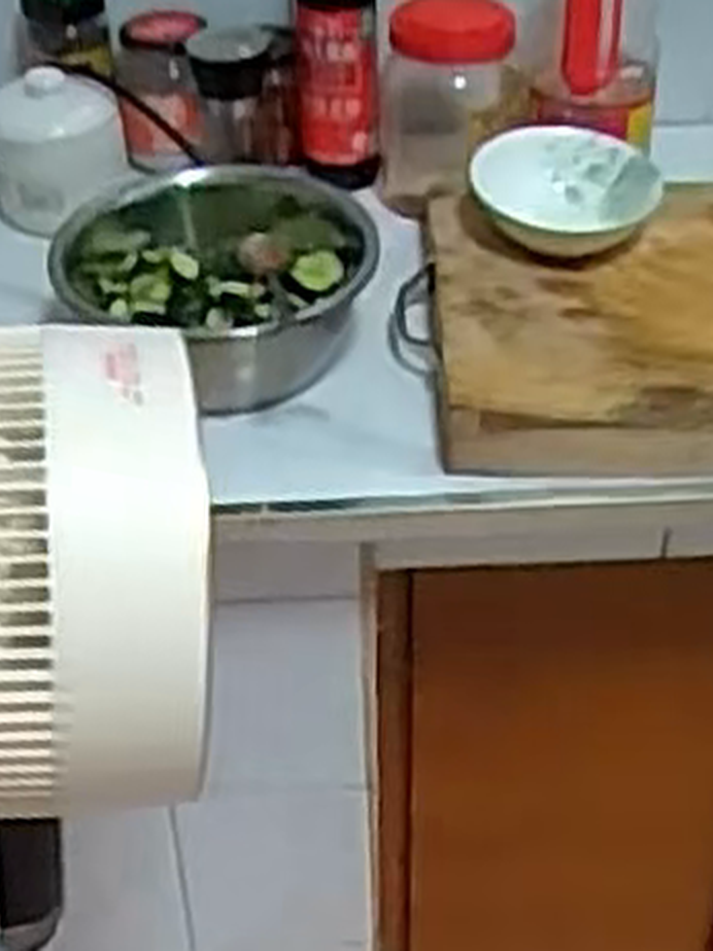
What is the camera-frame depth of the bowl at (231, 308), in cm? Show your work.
Edges: (47, 264), (379, 264)
Physical span across the view ≈ 21.8 cm
Apparent span = 379 - 47 = 332 px
Focal length ≈ 1570 px
Distance from the camera = focal length · physical span / apparent span = 1570 · 21.8 / 332 = 103.1 cm
